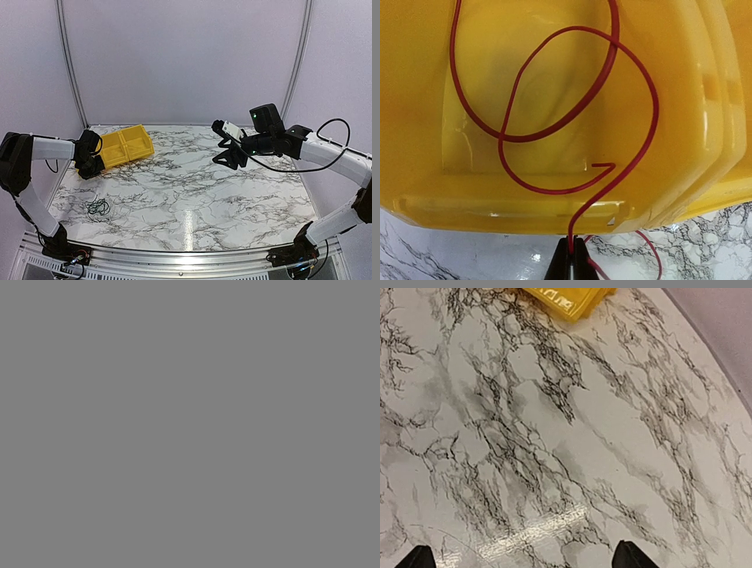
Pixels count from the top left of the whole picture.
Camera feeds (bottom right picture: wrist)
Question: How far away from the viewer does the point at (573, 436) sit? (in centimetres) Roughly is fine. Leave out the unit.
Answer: 37

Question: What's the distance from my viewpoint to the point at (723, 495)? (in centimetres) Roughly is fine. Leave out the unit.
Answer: 40

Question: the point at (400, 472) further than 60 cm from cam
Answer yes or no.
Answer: No.

